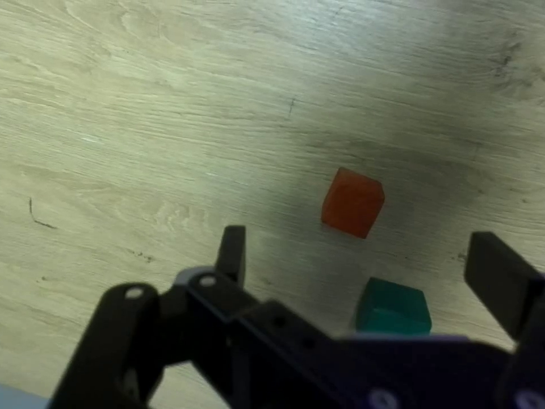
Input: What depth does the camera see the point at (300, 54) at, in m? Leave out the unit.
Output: 0.329
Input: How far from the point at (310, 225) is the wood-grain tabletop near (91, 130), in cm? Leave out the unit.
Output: 22.1
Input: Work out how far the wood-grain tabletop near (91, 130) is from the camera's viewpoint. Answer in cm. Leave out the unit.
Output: 38.3
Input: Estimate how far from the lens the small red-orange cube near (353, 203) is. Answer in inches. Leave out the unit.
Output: 13.3
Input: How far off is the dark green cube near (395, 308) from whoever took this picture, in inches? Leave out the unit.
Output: 14.0
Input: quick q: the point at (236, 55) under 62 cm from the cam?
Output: Yes.
